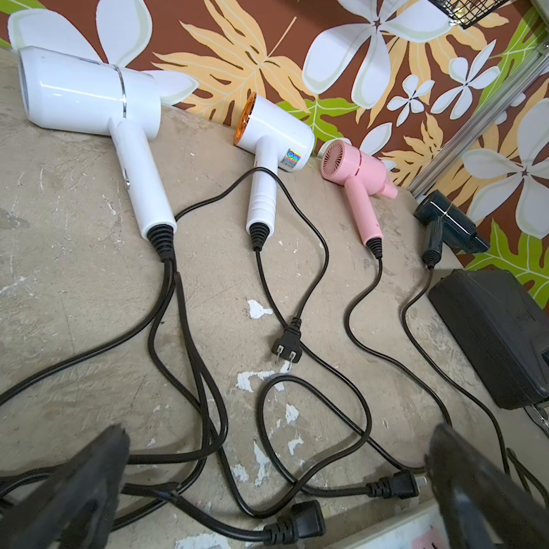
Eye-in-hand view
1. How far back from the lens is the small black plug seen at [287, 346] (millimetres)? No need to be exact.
287
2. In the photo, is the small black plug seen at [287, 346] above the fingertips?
yes
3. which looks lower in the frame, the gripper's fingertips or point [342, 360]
the gripper's fingertips
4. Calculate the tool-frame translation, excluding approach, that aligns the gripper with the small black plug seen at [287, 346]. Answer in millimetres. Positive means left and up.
(-4, -101)
